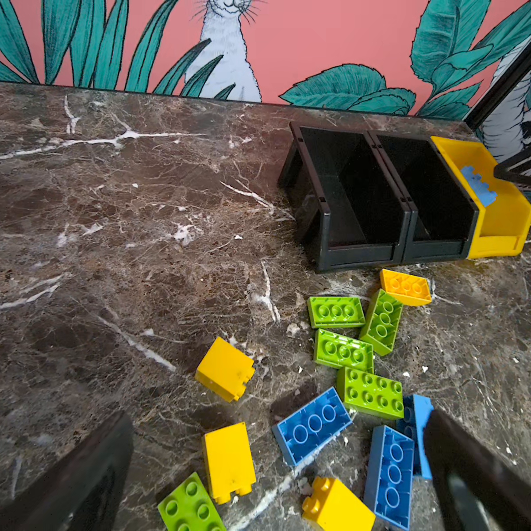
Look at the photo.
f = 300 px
Question: L/R offset to the yellow studded plastic brick near x=226, y=369 from the tips?
Answer: 3.9 cm to the left

Question: Where is the green lego near x=370, y=393 left-right relative to the gripper fingers, and how far?
Answer: 9.7 cm to the right

Question: What forward advance puts the fingertips level with the green lego near x=370, y=393?
Answer: 14.3 cm

Question: What's the forward offset of the yellow studded plastic brick near x=226, y=369 from the fingertips along the tool axis?
Answer: 12.5 cm

